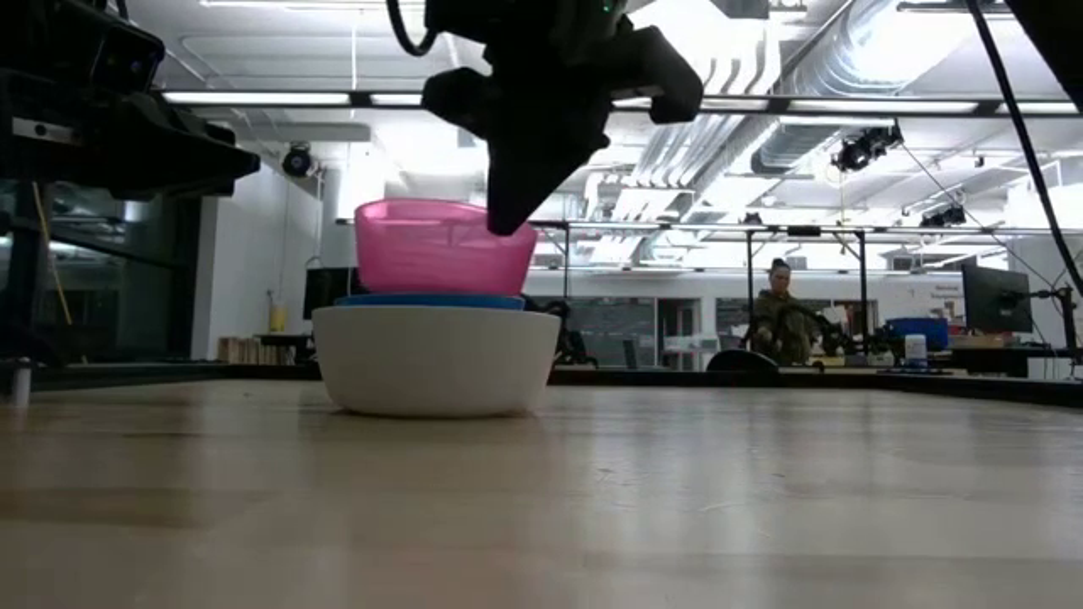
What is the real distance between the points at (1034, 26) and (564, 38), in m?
0.341
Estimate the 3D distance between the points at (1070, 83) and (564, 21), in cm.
36.2
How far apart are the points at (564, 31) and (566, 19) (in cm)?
0.6
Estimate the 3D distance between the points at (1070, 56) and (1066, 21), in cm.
2.4
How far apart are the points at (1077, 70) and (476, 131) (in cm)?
41.0
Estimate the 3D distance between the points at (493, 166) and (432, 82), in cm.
9.1
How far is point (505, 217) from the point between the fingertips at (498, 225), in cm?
0.8
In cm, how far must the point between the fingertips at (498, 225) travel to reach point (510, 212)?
1.1
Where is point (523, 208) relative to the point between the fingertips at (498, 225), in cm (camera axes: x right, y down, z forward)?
1.5, -1.0, -0.1
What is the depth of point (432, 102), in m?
0.364
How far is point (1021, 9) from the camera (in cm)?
37.9
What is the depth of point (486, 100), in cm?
31.4
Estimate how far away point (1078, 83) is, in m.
0.375
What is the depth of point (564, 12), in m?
0.288
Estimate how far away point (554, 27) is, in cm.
28.6
